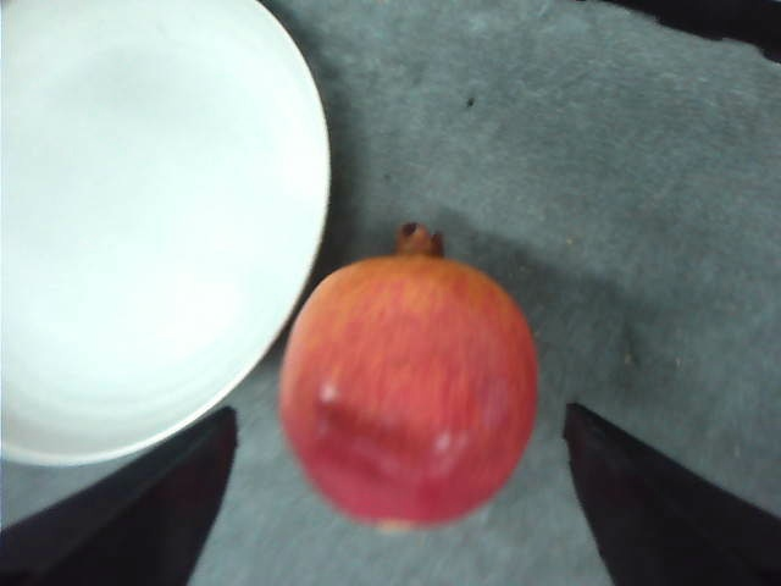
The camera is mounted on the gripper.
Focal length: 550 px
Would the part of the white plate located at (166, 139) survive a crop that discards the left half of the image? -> no
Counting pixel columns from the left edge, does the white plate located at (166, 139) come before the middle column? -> yes
